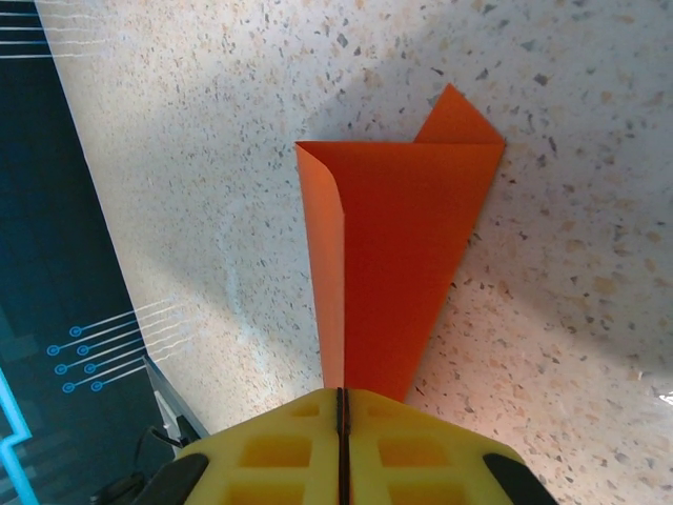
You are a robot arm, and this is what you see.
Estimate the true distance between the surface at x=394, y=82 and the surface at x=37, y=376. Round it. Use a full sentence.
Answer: The segment joining the surface at x=394, y=82 and the surface at x=37, y=376 has a length of 79 cm.
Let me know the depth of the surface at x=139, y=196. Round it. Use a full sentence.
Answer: Seen from the camera, the surface at x=139, y=196 lies at a depth of 40 cm.
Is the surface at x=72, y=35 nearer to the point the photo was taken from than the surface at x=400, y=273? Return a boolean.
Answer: false
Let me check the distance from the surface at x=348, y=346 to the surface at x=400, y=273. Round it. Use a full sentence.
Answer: The surface at x=348, y=346 and the surface at x=400, y=273 are 3 cm apart.
